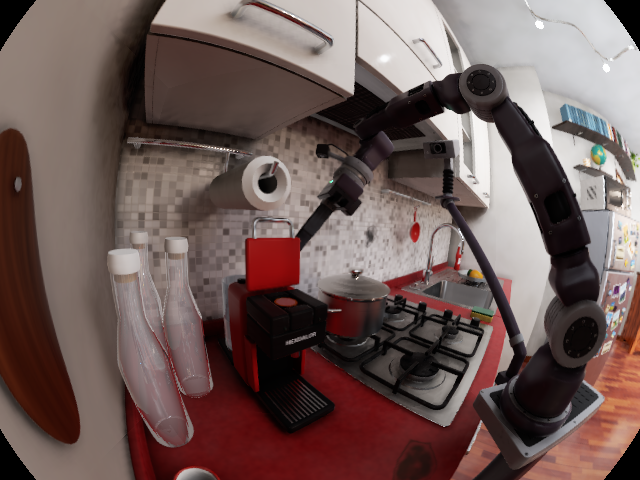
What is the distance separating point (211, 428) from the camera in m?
0.24

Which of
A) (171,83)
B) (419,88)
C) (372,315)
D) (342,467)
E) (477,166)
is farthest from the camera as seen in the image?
(477,166)

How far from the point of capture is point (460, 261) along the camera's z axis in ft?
5.42

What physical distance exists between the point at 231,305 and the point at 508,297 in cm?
133.8

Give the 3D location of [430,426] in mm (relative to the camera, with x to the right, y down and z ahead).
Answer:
(193, 326, 261)

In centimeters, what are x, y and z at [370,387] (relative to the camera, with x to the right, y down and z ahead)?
(10.3, 30.0, 38.0)

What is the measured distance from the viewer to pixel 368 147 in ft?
1.31

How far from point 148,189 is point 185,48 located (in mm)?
340

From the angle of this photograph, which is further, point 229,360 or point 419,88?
point 229,360

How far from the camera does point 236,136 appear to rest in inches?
19.96

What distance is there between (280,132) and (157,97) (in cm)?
37.4

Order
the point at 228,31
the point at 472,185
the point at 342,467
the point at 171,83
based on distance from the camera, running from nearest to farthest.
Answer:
the point at 228,31
the point at 342,467
the point at 171,83
the point at 472,185

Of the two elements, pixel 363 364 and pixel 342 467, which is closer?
pixel 342 467

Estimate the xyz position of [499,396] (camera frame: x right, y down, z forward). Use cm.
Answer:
(26.8, 23.4, 19.8)

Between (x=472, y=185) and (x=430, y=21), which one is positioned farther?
(x=472, y=185)

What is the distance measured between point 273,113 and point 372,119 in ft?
0.62

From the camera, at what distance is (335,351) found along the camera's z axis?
1.597 feet

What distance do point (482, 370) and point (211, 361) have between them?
65.6 centimetres

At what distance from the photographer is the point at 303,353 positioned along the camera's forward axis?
38.5 cm

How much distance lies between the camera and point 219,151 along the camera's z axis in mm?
450

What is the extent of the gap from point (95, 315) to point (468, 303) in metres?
1.57

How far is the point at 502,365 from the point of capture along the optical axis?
1.25 m

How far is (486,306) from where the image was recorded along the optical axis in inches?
40.66
